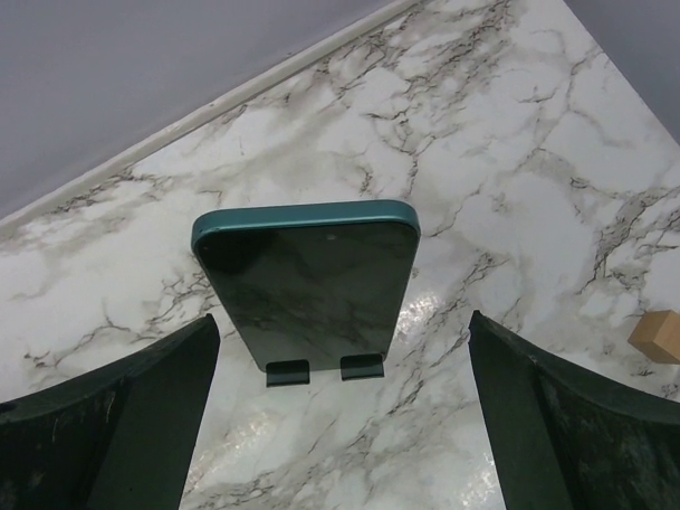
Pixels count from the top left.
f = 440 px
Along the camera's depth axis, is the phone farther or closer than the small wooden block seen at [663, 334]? closer
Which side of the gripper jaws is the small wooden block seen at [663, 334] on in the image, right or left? right
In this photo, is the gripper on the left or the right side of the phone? right
